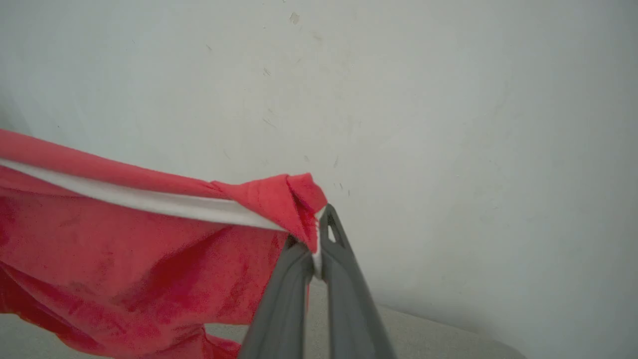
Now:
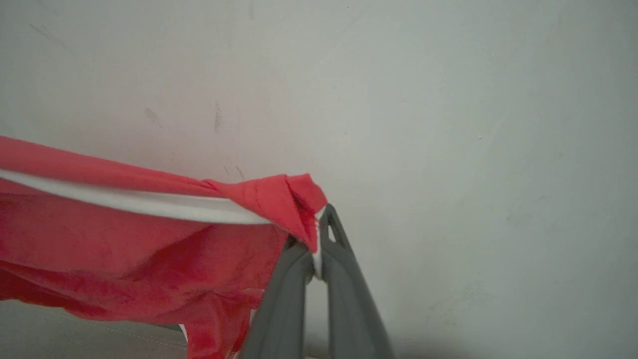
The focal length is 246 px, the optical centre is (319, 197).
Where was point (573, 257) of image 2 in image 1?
[529, 265]
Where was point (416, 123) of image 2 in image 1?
[433, 189]
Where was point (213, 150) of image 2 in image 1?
[332, 192]
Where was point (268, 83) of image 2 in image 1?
[365, 167]
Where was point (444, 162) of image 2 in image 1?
[447, 207]
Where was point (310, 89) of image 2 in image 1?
[384, 171]
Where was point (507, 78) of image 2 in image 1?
[475, 173]
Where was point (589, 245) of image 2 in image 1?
[537, 259]
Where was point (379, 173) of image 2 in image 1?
[414, 210]
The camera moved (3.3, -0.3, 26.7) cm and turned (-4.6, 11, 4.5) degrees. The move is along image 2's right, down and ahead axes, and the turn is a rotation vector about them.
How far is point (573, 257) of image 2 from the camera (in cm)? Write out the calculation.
Same point in image 1: (529, 265)
Lens distortion: too large to triangulate
Depth ≈ 25.0 cm
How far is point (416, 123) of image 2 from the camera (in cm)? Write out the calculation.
Same point in image 1: (433, 189)
Lens distortion: small
Without the rotation = (433, 189) rotated by (4.6, -11, -4.5) degrees = (379, 164)
Parallax in y = 164 - 123 = 41 px
Pixels from centre = 164 - 197 = -33 px
Depth = (focal length * move down - pixels from centre * move ahead) / parallax = (246 * (-0.3) - (-33) * 26.7) / 41 = (-73.8 - (-881.1)) / 41 = 807.3 / 41 = 19.7 cm
